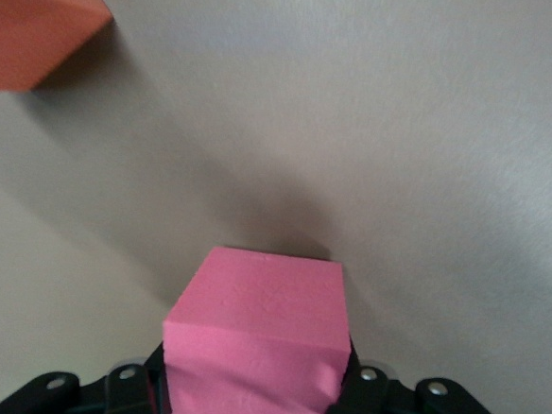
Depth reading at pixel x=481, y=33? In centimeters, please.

Roughly 13.2 centimetres.

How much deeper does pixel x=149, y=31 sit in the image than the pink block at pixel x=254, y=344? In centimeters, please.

Roughly 4.6 centimetres.

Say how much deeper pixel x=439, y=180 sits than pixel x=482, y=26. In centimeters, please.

Roughly 2.0 centimetres.

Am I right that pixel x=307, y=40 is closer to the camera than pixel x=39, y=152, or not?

Yes.

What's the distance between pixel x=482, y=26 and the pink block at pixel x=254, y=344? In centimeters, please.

Roughly 13.6 centimetres.

